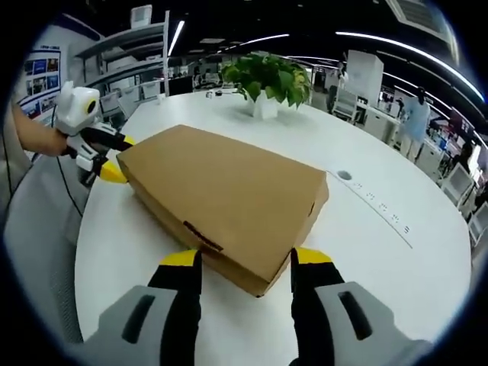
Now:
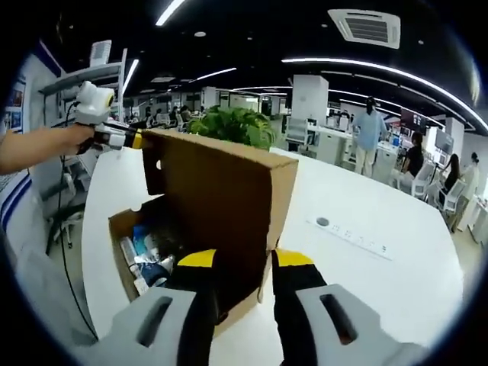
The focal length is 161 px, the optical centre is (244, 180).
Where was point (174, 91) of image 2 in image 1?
[224, 53]
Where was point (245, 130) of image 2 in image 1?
[278, 76]
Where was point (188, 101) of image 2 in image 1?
hidden
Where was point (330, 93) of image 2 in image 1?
[384, 76]
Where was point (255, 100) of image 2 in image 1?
[309, 70]
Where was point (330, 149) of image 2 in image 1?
[377, 130]
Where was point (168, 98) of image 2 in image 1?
[219, 59]
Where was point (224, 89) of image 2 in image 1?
[277, 55]
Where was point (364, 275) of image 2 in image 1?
[375, 249]
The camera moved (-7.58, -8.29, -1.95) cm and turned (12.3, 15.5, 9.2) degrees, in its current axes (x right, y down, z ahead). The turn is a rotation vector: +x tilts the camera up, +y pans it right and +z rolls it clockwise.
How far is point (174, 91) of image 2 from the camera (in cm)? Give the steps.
In image 1: (224, 53)
Lens distortion: too large to triangulate
Depth ≈ 551.3 cm
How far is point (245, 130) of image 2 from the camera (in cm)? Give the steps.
In image 1: (278, 76)
Lens distortion: too large to triangulate
Depth ≈ 58.5 cm
